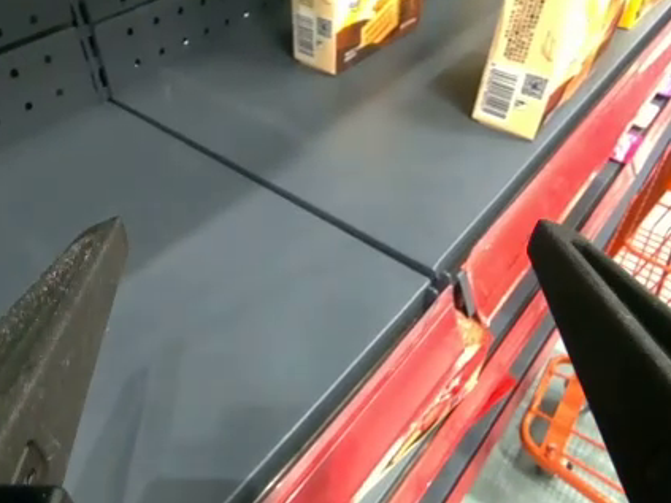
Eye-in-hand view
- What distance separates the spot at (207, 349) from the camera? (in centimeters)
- 23.4 centimeters or so.
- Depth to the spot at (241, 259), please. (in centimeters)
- Depth: 27.7 centimeters.
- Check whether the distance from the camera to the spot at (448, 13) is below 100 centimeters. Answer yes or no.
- Yes
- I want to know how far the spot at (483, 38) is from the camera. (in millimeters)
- Estimated at 463 millimeters.
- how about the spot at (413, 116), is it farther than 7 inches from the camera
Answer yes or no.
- Yes
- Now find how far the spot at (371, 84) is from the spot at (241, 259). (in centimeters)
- Estimated: 19.8 centimeters.
